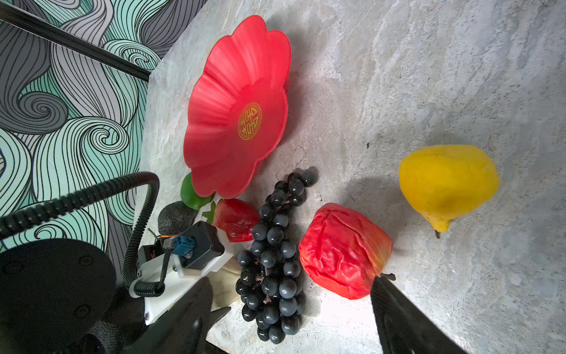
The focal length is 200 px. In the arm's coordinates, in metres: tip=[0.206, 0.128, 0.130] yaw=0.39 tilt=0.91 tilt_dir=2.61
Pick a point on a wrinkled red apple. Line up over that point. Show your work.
Wrinkled red apple: at (342, 251)
Going straight down, the gripper lands at: (343, 264)
Offset right in the image: about 0.001 m
Offset up in the image: about 0.009 m
Image right, in the arm's axes = (cos(yaw), sin(yaw)) = (cos(0.39), sin(0.39)) = (0.925, 0.380)
Image up, in the arm's axes = (-sin(yaw), cos(yaw)) = (-0.380, 0.925)
Move = offset right * image right + offset up * image up = 0.001 * (0.925, 0.380) + 0.009 * (-0.380, 0.925) = (-0.002, 0.009) m
Goal = tip + move = (0.206, 0.128) + (-0.002, 0.009) = (0.204, 0.137) m
Length of the move = sqrt((-0.002)^2 + 0.009^2) = 0.009 m
Lined up before moving (within 0.02 m)? 0.009 < 0.02, so yes
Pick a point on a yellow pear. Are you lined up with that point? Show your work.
Yellow pear: at (447, 183)
Going straight down, the gripper lands at: (343, 264)
Offset right in the image: about 0.067 m
Offset up in the image: about 0.049 m
Image right, in the arm's axes = (cos(yaw), sin(yaw)) = (cos(0.39), sin(0.39)) = (0.925, 0.380)
Image up, in the arm's axes = (-sin(yaw), cos(yaw)) = (-0.380, 0.925)
Move = offset right * image right + offset up * image up = 0.067 * (0.925, 0.380) + 0.049 * (-0.380, 0.925) = (0.043, 0.071) m
Goal = tip + move = (0.206, 0.128) + (0.043, 0.071) = (0.249, 0.199) m
Length of the move = sqrt(0.043^2 + 0.071^2) = 0.083 m
Lined up (within 0.02 m)? 0.083 >= 0.02, so no
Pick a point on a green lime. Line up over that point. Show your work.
Green lime: at (191, 196)
Going straight down, the gripper lands at: (343, 264)
Offset right in the image: about -0.283 m
Offset up in the image: about 0.069 m
Image right, in the arm's axes = (cos(yaw), sin(yaw)) = (cos(0.39), sin(0.39)) = (0.925, 0.380)
Image up, in the arm's axes = (-sin(yaw), cos(yaw)) = (-0.380, 0.925)
Move = offset right * image right + offset up * image up = -0.283 * (0.925, 0.380) + 0.069 * (-0.380, 0.925) = (-0.288, -0.044) m
Goal = tip + move = (0.206, 0.128) + (-0.288, -0.044) = (-0.082, 0.084) m
Length of the move = sqrt((-0.288)^2 + (-0.044)^2) = 0.291 m
Lined up before moving (within 0.02 m)? 0.291 >= 0.02, so no
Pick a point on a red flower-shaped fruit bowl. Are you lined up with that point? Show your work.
Red flower-shaped fruit bowl: at (233, 107)
Going straight down, the gripper lands at: (343, 264)
Offset right in the image: about -0.223 m
Offset up in the image: about 0.223 m
Image right, in the arm's axes = (cos(yaw), sin(yaw)) = (cos(0.39), sin(0.39)) = (0.925, 0.380)
Image up, in the arm's axes = (-sin(yaw), cos(yaw)) = (-0.380, 0.925)
Move = offset right * image right + offset up * image up = -0.223 * (0.925, 0.380) + 0.223 * (-0.380, 0.925) = (-0.291, 0.122) m
Goal = tip + move = (0.206, 0.128) + (-0.291, 0.122) = (-0.085, 0.250) m
Length of the move = sqrt((-0.291)^2 + 0.122^2) = 0.316 m
Lined up (within 0.02 m)? 0.316 >= 0.02, so no
